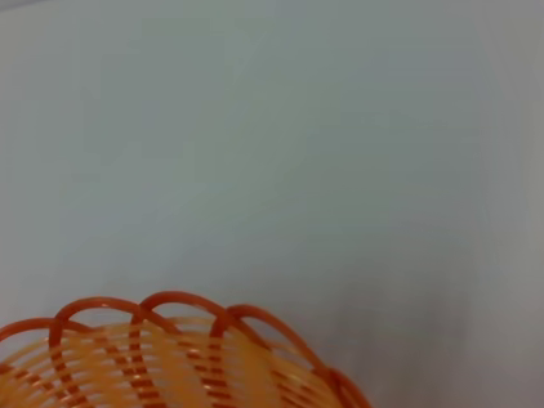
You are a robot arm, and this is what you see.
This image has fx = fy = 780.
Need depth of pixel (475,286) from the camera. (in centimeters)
Looking through the camera, pixel (475,286) is about 25.4 centimeters away.
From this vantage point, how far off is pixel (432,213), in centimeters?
Pixel (432,213) lies at roughly 27.4 centimeters from the camera.
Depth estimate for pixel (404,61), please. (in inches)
In camera coordinates, pixel (404,61) has a depth of 12.4 inches.
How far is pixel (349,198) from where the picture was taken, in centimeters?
The distance between the lens and pixel (349,198) is 29.4 centimeters.
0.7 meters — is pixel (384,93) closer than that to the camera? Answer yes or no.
yes
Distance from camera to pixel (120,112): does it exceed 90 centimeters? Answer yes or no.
no
